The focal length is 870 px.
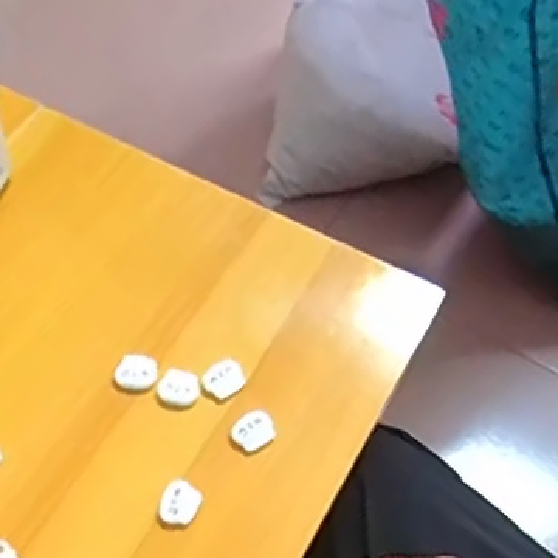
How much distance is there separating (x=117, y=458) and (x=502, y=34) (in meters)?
0.458

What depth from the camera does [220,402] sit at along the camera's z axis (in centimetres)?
48.1

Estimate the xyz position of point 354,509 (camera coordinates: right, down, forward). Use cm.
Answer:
(4.7, 14.4, 53.4)

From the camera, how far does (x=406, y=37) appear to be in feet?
3.300

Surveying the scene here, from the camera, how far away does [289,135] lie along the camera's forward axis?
3.724 feet

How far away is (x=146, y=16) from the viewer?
6.221ft

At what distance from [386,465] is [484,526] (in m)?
0.071

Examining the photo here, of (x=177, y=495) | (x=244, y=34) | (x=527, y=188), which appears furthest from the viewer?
(x=244, y=34)

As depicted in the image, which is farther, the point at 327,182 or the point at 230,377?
the point at 327,182

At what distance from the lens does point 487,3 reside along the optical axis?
0.680 metres

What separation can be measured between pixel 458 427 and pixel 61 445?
2.615 feet

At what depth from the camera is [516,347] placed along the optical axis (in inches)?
42.97

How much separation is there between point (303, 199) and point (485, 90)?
1.390ft

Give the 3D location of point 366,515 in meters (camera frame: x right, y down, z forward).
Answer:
(0.054, 0.147, 0.529)

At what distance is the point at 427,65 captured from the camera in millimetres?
1012

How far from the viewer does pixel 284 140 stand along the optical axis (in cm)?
114.3

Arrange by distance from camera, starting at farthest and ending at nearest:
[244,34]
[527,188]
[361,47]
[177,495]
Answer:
[244,34] → [361,47] → [527,188] → [177,495]

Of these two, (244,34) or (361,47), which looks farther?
(244,34)

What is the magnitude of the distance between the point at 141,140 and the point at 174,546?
5.323 ft

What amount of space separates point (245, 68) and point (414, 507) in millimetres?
1439

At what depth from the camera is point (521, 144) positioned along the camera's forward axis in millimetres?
831

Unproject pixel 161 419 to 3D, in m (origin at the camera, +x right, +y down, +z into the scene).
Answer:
(-0.064, 0.078, 0.480)

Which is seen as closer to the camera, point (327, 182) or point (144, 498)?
point (144, 498)
